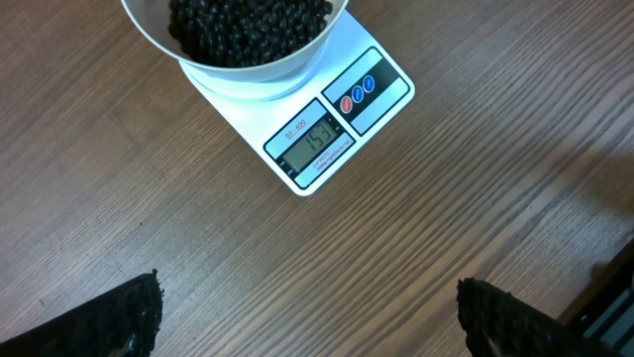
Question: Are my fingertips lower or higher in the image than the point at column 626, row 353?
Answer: higher

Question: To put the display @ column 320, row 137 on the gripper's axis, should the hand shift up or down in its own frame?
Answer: down

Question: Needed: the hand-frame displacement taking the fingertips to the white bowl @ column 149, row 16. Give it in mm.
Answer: left by 125mm / up by 77mm / forward by 193mm

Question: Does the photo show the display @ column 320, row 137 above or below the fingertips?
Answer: above

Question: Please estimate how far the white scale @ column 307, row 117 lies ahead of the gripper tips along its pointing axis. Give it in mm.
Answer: 217mm

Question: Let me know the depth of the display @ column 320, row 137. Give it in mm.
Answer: 294mm

